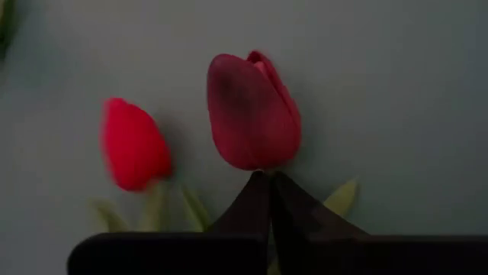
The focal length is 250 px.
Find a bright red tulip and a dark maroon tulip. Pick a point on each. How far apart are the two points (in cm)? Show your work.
Bright red tulip: pixel (136, 144), depth ~ 12.5 cm
Dark maroon tulip: pixel (251, 114), depth ~ 9.3 cm
Offset across the image ~ 5.9 cm
Depth offset = 12.5 - 9.3 = 3.2 cm
Total distance = sqrt(offset across the image**2 + depth offset**2) = sqrt(5.9**2 + 3.2**2) = 6.7 cm
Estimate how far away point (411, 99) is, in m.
0.09
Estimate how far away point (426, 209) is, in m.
0.09
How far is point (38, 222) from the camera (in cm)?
19.1
